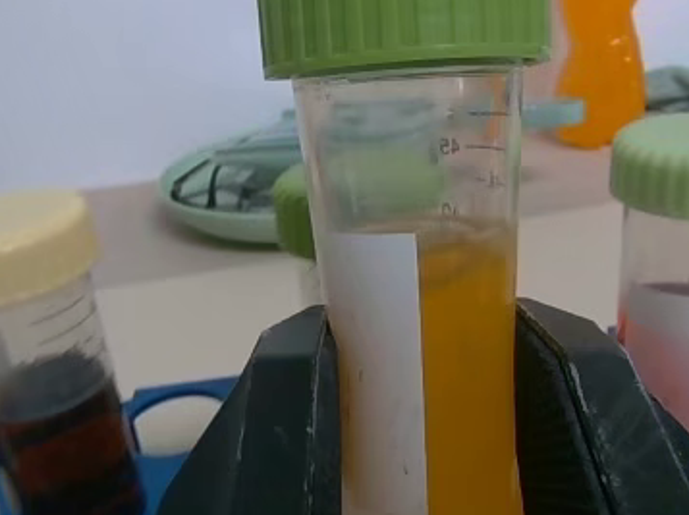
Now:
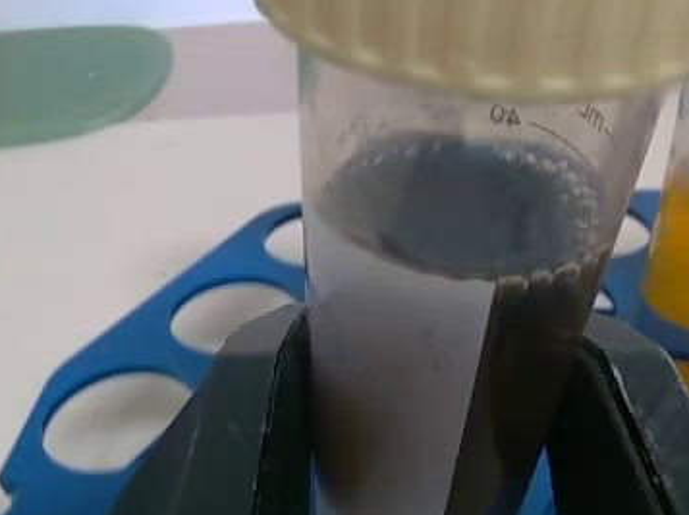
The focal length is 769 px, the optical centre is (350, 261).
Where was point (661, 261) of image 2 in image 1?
hidden
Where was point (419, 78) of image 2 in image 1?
moved
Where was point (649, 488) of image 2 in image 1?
on the gripper
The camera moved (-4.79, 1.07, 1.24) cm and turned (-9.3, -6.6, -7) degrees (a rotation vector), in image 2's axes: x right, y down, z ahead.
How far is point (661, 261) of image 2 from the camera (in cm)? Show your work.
Same point in image 1: hidden, so can't triangulate
Depth by eye ≈ 16.0 cm
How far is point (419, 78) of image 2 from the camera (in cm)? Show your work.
Same point in image 1: it moved, so can't triangulate
Depth by eye ≈ 5.0 cm
